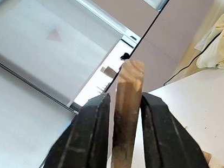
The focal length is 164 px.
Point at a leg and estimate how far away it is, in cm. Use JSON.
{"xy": [126, 97], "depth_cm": 8.5}
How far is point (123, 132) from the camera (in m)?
0.092
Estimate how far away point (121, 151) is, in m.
0.097
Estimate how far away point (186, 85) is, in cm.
57.3
